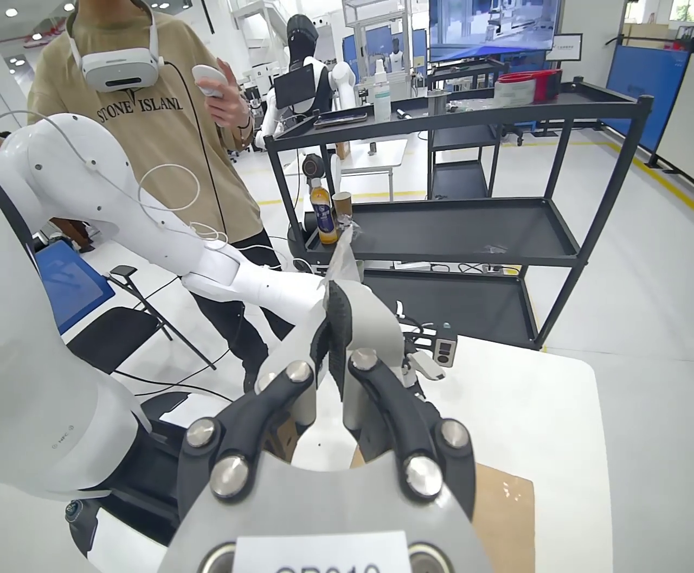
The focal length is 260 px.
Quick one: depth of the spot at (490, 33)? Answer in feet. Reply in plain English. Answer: The range from the camera to the spot at (490, 33) is 7.2 ft.
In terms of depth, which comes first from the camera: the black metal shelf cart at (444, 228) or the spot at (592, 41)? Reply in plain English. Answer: From the camera's viewpoint, the closer of the black metal shelf cart at (444, 228) and the spot at (592, 41) is the black metal shelf cart at (444, 228).
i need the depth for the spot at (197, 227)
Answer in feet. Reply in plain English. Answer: The scene depth at the spot at (197, 227) is 2.3 ft.
